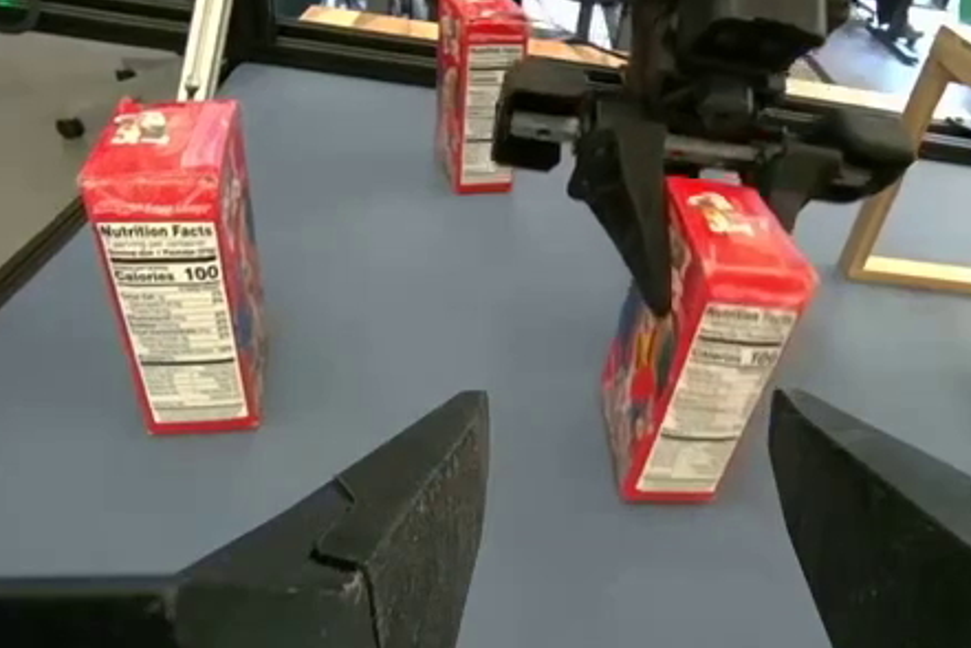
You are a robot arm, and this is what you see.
1. does the red box at column 483, row 42 fall within 0.2 metres of gripper tips
No
